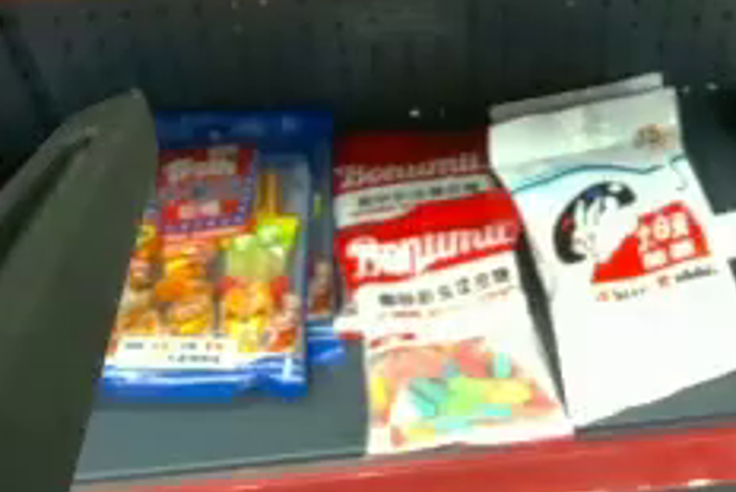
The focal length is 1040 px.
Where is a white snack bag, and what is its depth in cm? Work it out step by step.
Location: (594, 172)
Edge pixels: (574, 108), (672, 393)
Size in pixels = sqrt((672 - 574)**2 + (393 - 108)**2) = 301 px
True size ~ 20.9 cm
Distance from the camera = focal length * true size / size in pixels = 1040 * 20.9 / 301 = 72.2 cm
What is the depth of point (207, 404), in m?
0.641
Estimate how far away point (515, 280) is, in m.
0.660
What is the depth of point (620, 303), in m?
0.663
